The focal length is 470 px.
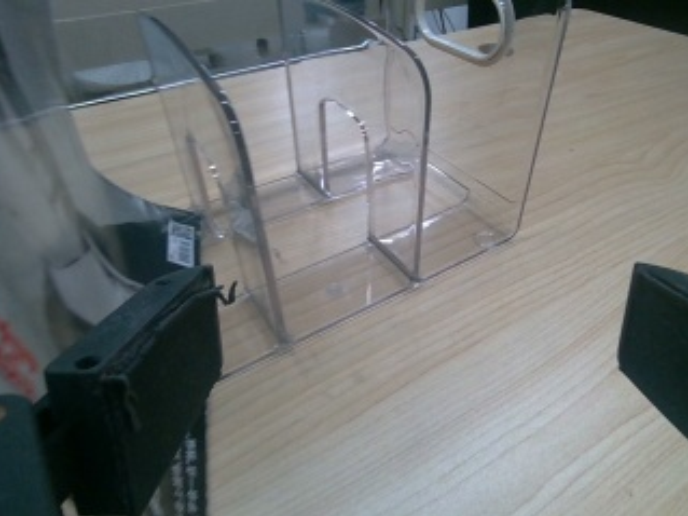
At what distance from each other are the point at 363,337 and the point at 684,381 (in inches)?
6.55

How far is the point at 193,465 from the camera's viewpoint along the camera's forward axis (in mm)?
182

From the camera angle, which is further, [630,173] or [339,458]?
[630,173]

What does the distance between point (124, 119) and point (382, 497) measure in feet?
1.30

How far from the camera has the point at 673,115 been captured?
414mm

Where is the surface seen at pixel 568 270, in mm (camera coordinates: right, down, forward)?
(130, 7, 264)

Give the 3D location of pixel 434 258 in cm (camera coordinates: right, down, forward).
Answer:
(5.4, 0.0, 27.5)

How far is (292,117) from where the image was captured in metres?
0.32

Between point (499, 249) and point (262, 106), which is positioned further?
point (262, 106)

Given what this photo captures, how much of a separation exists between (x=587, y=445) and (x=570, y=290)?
0.303 feet

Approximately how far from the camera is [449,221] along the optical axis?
301 millimetres

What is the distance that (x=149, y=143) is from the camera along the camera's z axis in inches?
15.54

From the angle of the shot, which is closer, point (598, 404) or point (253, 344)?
point (598, 404)

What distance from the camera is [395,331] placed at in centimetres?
23.5

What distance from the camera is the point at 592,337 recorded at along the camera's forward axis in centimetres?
22.7

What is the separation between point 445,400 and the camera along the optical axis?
20.4 centimetres

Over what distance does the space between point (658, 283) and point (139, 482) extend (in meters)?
0.09

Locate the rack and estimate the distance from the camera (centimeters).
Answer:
(376, 184), 25.3 centimeters
